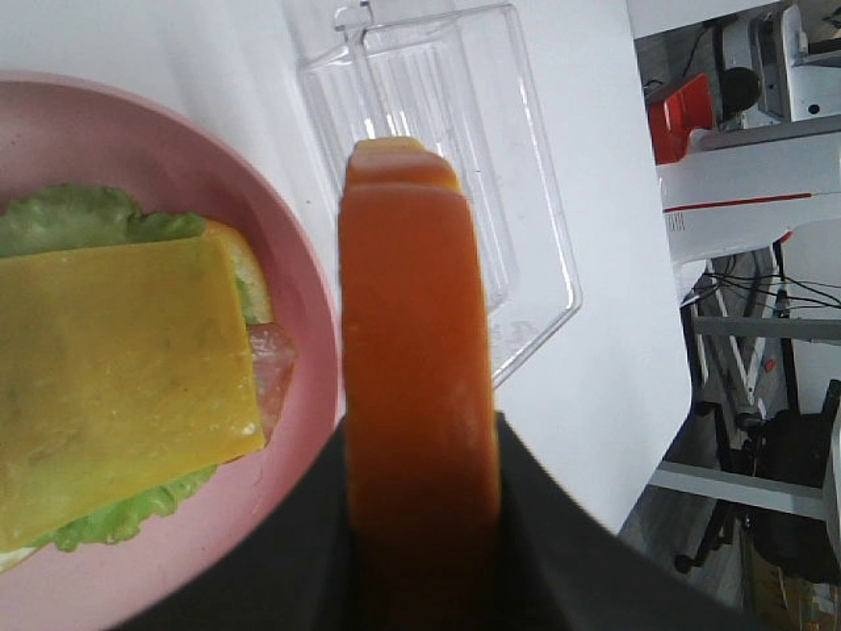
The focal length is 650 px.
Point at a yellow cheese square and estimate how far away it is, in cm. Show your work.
Pixel: (126, 373)
Edge pixels: (104, 248), (132, 493)
Span in the image = √((132 - 104)² + (493 - 248)²) = 247 px
Actual span ≈ 7.9 cm
Depth = focal length · actual span / span in the image = 650 · 7.9 / 247 = 20.8 cm
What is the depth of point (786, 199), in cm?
161.2
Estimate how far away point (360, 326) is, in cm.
7.7
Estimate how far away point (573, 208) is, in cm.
51.3
